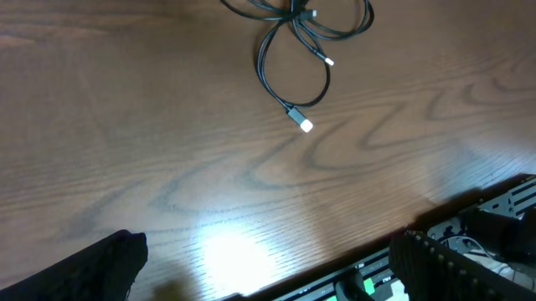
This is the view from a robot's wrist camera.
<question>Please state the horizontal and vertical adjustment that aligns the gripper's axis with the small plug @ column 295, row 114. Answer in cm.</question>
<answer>right 3.6 cm, down 5.2 cm</answer>
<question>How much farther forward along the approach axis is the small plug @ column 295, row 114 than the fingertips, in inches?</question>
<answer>11.9 in</answer>
